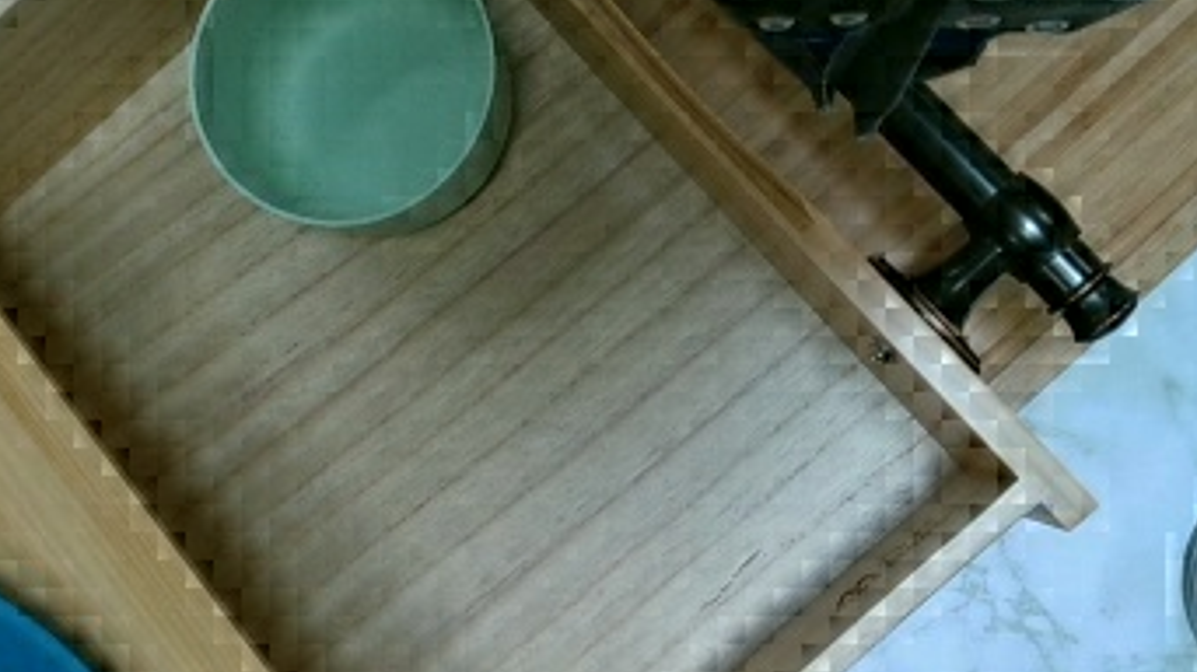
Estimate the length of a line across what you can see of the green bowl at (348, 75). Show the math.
Real size ~ 11.5 cm
Opposite edges: (190, 75), (509, 75)
Size in pixels = 509 - 190 = 319 px
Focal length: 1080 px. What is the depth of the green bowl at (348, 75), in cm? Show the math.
Depth = focal length * real size / size in pixels = 1080 * 11.5 / 319 = 38.9 cm
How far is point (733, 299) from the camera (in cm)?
41.8
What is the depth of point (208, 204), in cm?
43.9
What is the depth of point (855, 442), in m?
0.407
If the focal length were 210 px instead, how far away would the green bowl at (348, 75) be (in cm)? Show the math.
Depth = focal length * real size / size in pixels = 210 * 11.5 / 319 = 7.6 cm
